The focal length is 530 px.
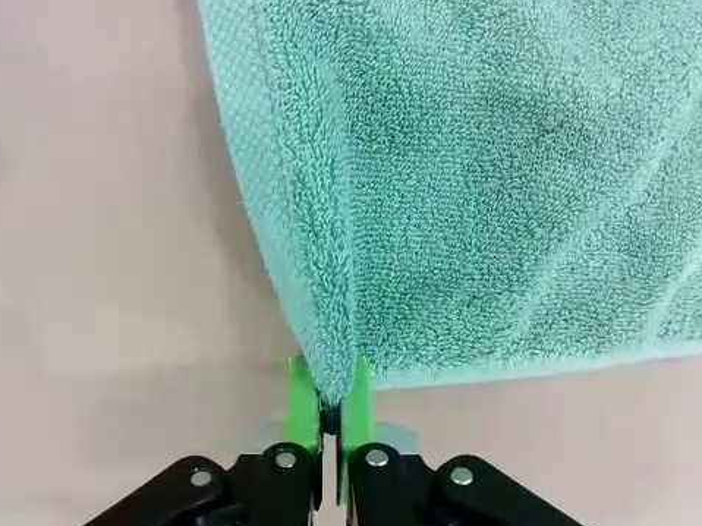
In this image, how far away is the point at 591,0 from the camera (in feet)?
0.428

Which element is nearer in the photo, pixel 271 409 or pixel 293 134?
pixel 293 134

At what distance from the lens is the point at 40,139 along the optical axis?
126 mm

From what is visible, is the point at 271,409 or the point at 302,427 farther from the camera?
the point at 271,409

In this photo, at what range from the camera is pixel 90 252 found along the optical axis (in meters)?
0.141

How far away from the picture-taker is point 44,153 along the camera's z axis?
0.128 m

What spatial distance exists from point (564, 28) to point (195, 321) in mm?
139

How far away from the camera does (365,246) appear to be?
144 millimetres

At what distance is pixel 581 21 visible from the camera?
133mm

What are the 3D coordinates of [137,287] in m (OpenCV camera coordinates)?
(-0.063, 0.007, 0.148)

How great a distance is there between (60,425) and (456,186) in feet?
0.510

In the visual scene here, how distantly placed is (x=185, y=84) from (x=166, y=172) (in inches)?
0.97

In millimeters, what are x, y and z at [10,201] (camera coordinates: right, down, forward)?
(-98, -18, 131)

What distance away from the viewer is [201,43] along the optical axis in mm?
124

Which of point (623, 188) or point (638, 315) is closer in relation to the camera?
point (623, 188)

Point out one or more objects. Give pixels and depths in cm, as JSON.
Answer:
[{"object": "towel", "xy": [497, 120], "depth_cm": 13.6}]

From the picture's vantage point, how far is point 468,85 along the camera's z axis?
131mm

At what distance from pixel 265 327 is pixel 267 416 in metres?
0.035
